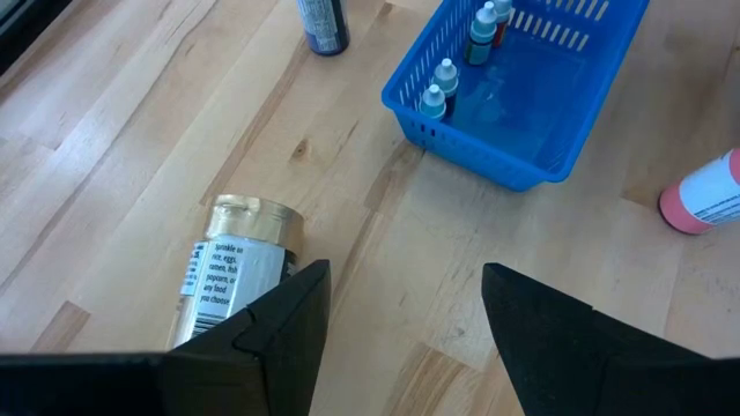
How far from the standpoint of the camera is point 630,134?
26.2cm

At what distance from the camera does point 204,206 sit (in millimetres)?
266

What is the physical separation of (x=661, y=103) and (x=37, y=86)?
0.496m

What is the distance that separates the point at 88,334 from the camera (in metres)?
0.242

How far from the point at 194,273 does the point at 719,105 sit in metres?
0.364

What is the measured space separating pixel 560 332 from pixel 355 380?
178mm

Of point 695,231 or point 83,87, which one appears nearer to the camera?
point 695,231

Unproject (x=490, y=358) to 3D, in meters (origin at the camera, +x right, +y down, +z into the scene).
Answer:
(0.070, 0.088, 0.221)

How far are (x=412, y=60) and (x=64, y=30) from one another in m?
0.326

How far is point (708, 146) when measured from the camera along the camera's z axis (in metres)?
0.256

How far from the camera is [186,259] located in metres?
0.254

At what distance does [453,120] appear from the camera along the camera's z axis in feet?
0.896

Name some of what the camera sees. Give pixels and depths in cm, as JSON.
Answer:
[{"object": "tipped gold-lidded jar", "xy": [231, 277], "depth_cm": 18.9}]

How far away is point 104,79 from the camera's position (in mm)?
311

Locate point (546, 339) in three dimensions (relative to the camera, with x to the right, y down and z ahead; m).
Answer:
(0.034, 0.025, 0.074)

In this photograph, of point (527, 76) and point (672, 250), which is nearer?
point (672, 250)

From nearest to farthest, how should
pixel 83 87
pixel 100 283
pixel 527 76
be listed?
pixel 100 283 → pixel 527 76 → pixel 83 87

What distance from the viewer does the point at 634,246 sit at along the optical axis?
23.7cm
